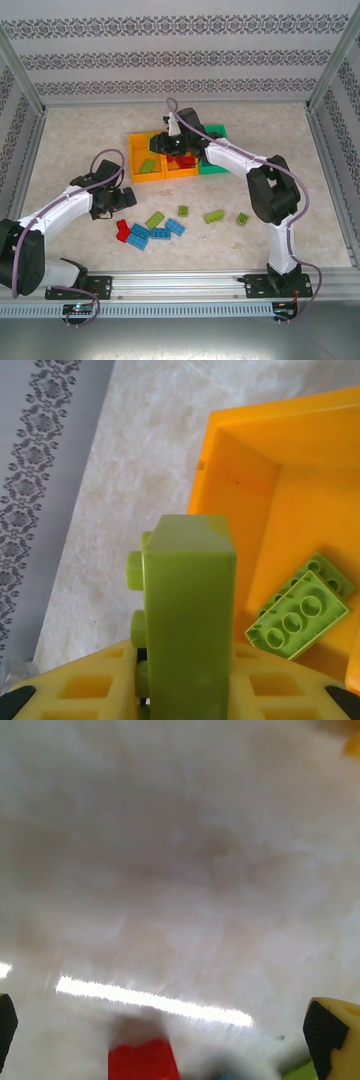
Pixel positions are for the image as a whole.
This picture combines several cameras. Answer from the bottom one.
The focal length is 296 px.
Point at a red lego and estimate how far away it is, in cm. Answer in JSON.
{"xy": [142, 1061], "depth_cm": 13.2}
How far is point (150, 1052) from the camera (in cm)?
13.8
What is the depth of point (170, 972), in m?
0.141
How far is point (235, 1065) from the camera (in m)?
0.159
